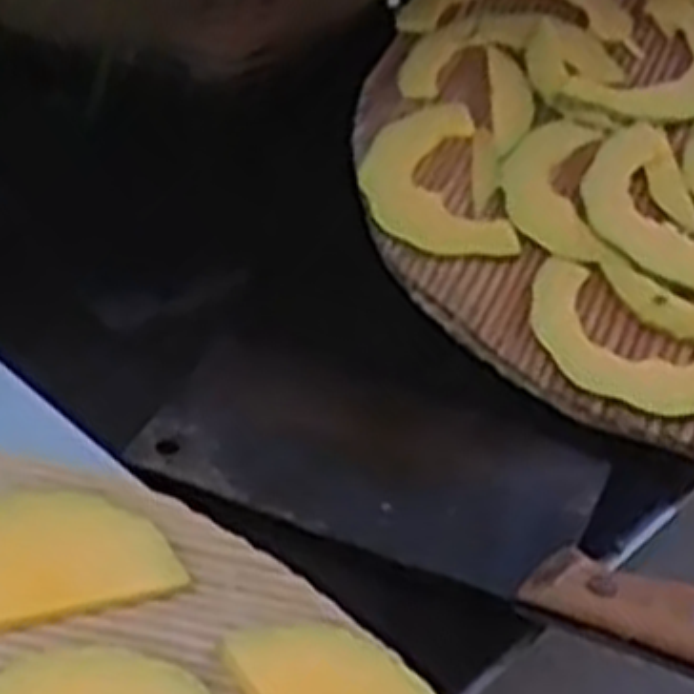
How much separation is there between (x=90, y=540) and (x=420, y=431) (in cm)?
18.8

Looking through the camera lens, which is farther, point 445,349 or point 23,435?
point 445,349

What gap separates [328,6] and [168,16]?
88mm

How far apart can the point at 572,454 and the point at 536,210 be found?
0.497 feet

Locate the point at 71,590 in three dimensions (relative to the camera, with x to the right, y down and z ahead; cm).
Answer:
(-9.1, 8.1, 51.4)

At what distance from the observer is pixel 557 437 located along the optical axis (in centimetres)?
67.4

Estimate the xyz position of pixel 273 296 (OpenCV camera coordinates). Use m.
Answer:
(-0.036, -0.025, 0.743)

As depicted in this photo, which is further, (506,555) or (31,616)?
(506,555)

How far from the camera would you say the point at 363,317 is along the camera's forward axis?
0.737 meters

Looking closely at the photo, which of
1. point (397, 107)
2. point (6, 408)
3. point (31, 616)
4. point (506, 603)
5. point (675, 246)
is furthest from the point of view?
point (397, 107)

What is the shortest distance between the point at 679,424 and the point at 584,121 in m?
0.212

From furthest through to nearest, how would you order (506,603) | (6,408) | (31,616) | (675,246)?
1. (675,246)
2. (6,408)
3. (506,603)
4. (31,616)

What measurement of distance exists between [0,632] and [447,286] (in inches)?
12.03

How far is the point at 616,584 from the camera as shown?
1.957 feet

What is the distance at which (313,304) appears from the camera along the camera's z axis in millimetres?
740

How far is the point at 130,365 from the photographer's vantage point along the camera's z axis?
2.295 feet

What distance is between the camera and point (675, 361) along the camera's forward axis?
705 mm

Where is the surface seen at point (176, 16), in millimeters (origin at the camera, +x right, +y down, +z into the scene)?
(-93, -181, 825)

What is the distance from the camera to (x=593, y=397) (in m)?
0.680

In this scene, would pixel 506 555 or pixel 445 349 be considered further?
pixel 445 349

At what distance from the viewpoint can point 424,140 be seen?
2.637 feet

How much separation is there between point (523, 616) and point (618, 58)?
0.382 metres

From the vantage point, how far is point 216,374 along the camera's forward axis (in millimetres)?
699
